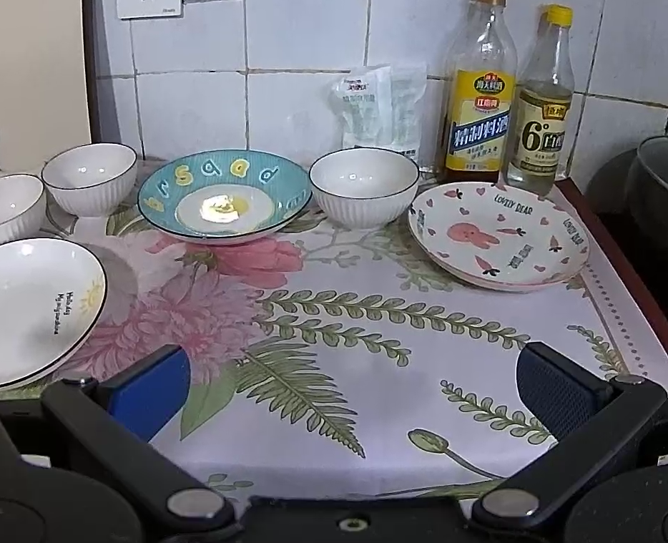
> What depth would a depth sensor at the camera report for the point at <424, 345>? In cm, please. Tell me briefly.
The depth of the point at <424, 345> is 44.9 centimeters.
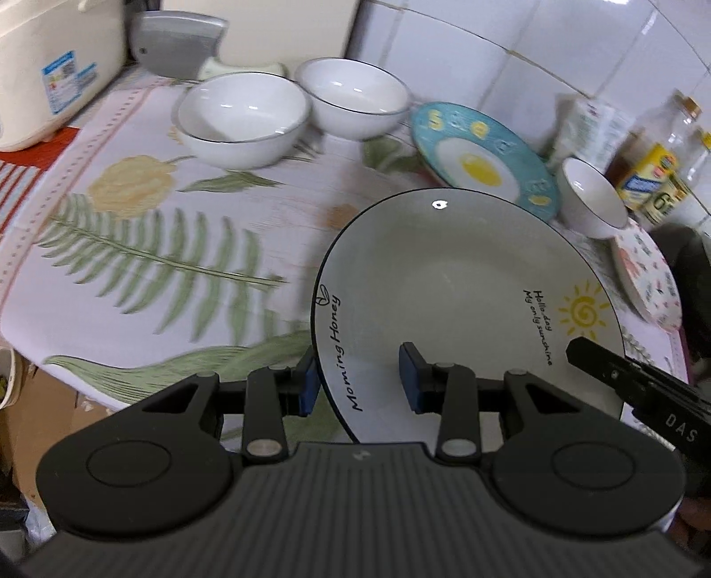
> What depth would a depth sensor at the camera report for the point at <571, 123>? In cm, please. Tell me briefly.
The depth of the point at <571, 123> is 36.5 centimeters.
